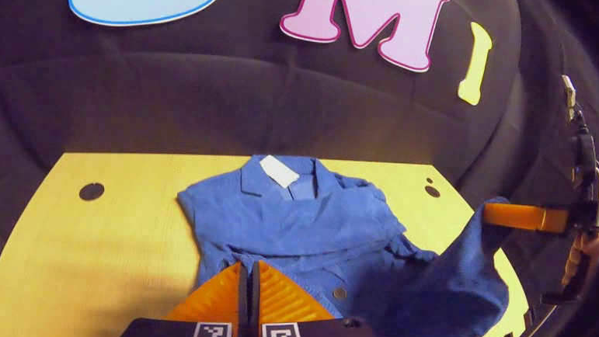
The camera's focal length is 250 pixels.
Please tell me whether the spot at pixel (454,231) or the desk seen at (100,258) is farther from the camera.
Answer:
The spot at pixel (454,231).
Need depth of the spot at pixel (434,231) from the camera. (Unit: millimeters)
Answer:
Approximately 547 mm.
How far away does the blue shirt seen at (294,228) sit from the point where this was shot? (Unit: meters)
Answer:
Approximately 0.405 m.
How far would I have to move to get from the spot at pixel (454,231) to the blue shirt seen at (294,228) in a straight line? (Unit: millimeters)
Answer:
Approximately 477 mm.
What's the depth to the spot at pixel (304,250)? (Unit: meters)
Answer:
Approximately 0.375 m.
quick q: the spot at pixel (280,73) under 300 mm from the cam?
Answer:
No.
